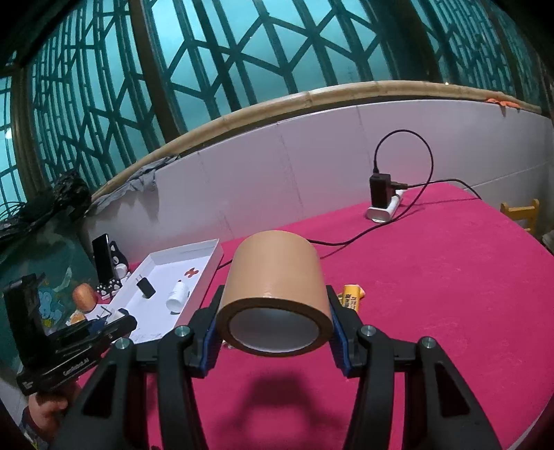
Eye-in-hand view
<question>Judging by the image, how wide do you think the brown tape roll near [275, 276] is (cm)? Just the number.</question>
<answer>4.5</answer>
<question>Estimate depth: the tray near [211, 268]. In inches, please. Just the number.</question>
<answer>16.9</answer>
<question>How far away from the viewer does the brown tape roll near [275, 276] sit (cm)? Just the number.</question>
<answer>8.2</answer>
